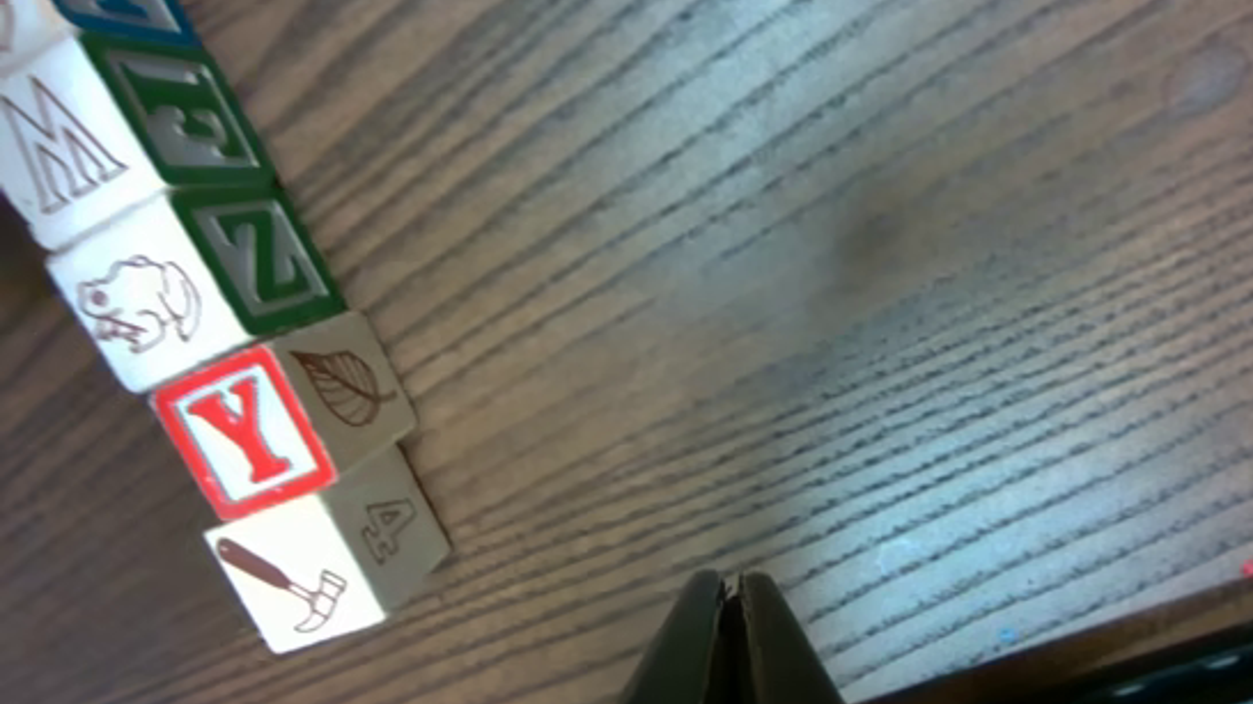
In this photo, which way must the red-lettered block at (292, 409) travel vertically to reach the hammer block at (333, 553): up or down?
Answer: down
Should the hammer block at (333, 553) be slid right or left to be centred horizontally, assuming the camera doesn't move?
Answer: right
With fingers that open to 1 cm, is the red-lettered block at (292, 409) narrow enough for the gripper to close around it? (Y/N)
Answer: N
